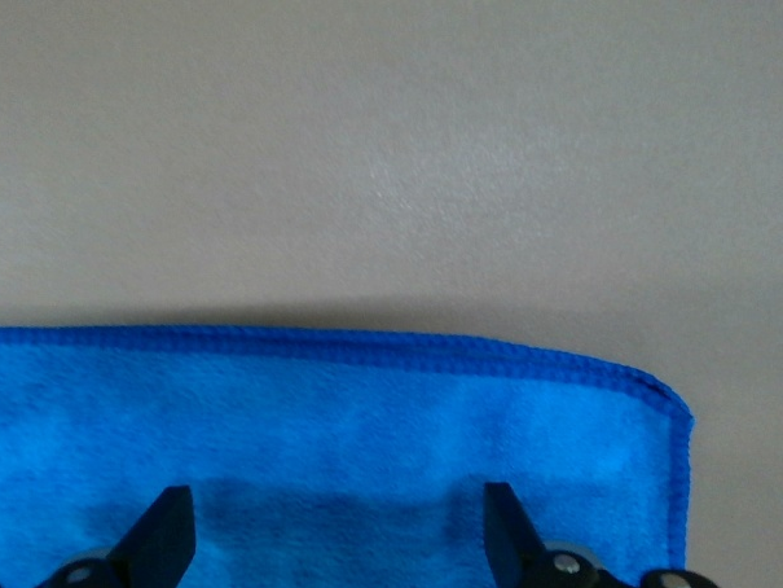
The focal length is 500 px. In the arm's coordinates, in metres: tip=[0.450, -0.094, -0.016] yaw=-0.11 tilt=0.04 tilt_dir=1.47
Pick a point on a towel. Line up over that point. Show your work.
Towel: pixel (343, 442)
Where the gripper would land: (339, 495)
Error right in the picture ≈ 0.002 m
Error up in the picture ≈ 0.022 m
Picture right, in the arm's axes = (cos(yaw), sin(yaw)) = (cos(-0.11), sin(-0.11)) = (0.994, -0.110)
Picture up, in the arm's axes = (-sin(yaw), cos(yaw)) = (0.110, 0.994)
Move = error right × picture right + error up × picture up = 0.002 × (0.994, -0.110) + 0.022 × (0.110, 0.994) = (0.004, 0.022) m
New position = tip + move = (0.450, -0.094) + (0.004, 0.022) = (0.454, -0.072) m
Length of the move = √(0.004² + 0.022²) = 0.022 m
Lined up before moving (within 0.02 m)? 0.022 ≥ 0.02, so no
